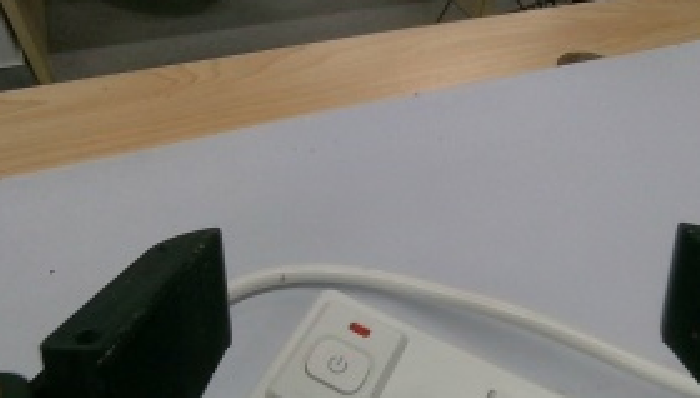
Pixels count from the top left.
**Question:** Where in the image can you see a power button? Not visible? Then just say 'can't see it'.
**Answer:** column 341, row 366

